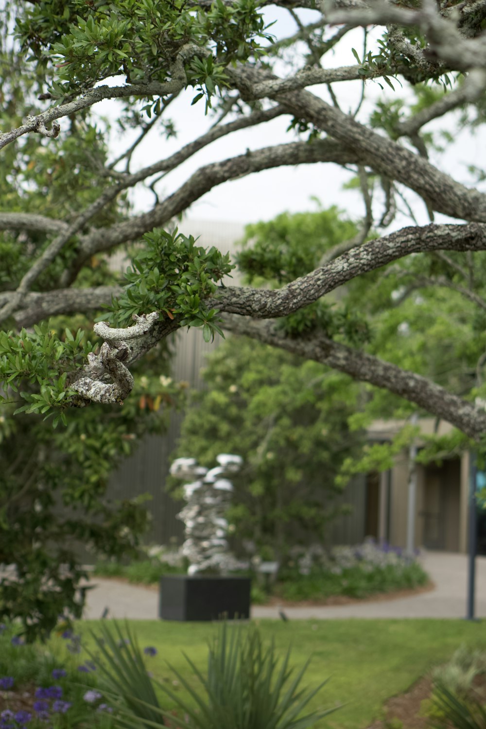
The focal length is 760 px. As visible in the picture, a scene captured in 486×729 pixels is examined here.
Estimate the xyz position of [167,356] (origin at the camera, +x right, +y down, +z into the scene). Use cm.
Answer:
(-64, -7, 649)

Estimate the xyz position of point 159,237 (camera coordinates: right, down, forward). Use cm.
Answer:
(-34, -51, 305)

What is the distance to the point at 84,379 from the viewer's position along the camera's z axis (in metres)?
2.64

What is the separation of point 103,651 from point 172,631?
228 inches

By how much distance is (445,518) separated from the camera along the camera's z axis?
2398 cm

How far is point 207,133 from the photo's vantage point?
176 inches

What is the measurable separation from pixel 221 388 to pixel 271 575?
11.6 feet

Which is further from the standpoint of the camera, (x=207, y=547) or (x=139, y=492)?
(x=139, y=492)

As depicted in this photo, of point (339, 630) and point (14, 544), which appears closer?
point (14, 544)

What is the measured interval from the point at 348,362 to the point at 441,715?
3.25 m

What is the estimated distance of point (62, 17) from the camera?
374 cm

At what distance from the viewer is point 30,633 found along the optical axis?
5.48 meters

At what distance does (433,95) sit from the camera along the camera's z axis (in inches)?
368

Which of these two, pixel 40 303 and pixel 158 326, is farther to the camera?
pixel 40 303

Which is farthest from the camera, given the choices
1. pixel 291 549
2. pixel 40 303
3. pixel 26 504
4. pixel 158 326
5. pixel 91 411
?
pixel 291 549

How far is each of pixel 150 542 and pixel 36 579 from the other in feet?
34.3

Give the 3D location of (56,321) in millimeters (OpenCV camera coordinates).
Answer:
(-1493, -348, 6062)

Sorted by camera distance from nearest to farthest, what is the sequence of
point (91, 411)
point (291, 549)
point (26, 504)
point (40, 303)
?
point (40, 303), point (91, 411), point (26, 504), point (291, 549)

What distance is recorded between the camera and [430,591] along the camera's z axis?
570 inches

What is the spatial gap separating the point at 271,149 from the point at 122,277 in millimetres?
1400

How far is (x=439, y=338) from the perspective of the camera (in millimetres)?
8883

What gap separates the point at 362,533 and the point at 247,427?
515 cm

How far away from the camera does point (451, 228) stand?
3324mm
